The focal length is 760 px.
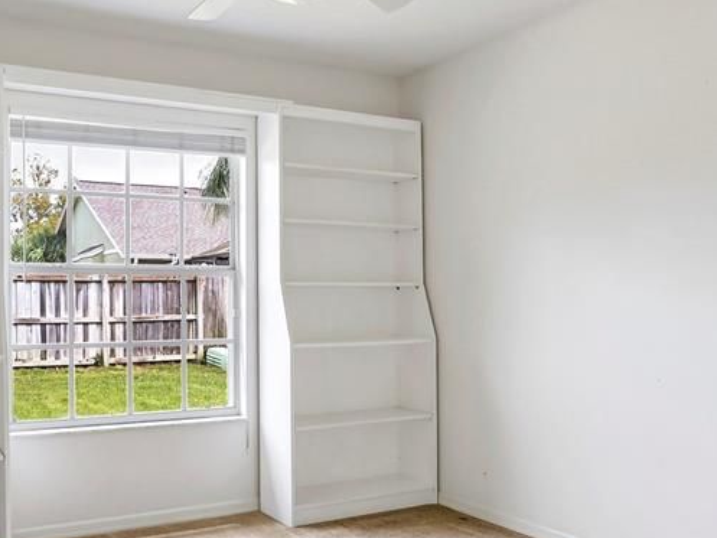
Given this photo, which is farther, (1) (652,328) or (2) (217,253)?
(2) (217,253)

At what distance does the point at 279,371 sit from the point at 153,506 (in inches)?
39.4

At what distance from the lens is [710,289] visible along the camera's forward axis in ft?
10.6

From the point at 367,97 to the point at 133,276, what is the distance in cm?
183

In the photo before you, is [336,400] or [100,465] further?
[336,400]

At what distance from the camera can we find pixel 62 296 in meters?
3.78

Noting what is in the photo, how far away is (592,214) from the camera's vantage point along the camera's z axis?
12.2ft

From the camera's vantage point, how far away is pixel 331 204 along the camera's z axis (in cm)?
451

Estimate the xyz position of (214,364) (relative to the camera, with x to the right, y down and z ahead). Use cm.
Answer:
(-83, 55, 426)

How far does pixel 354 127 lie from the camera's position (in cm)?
462

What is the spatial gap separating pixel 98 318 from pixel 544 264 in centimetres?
230

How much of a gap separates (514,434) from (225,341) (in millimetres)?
1645

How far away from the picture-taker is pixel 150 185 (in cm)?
410

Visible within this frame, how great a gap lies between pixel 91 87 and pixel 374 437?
2.57 m

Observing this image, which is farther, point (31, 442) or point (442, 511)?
point (442, 511)

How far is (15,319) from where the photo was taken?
3636 millimetres

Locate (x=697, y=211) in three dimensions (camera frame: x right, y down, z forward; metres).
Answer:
(1.34, -0.22, 3.31)

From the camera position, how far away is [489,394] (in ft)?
13.9

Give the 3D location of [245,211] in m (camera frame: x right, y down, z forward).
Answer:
(-0.65, -0.32, 4.30)

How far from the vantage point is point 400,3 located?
2793 mm

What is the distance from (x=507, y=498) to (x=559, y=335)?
0.94 m
